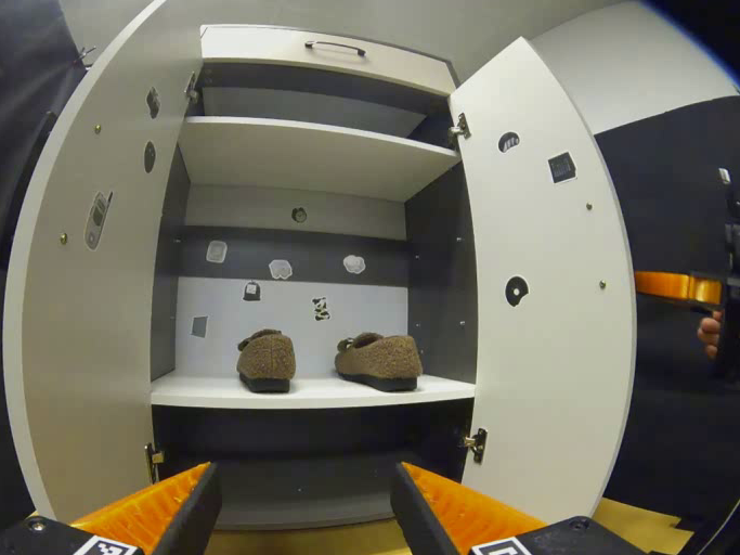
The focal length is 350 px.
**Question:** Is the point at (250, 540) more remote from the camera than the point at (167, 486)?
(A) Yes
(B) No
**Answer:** (A)

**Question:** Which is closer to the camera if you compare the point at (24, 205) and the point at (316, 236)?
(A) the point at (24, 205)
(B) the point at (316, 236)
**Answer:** (A)

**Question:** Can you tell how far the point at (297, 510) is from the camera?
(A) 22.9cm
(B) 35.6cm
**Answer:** (B)

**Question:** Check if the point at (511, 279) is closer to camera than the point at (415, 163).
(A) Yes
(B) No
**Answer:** (A)

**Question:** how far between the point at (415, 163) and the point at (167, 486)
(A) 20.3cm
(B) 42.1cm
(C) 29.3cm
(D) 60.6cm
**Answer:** (D)

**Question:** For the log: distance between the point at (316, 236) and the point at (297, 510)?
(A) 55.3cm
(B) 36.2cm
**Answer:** (A)

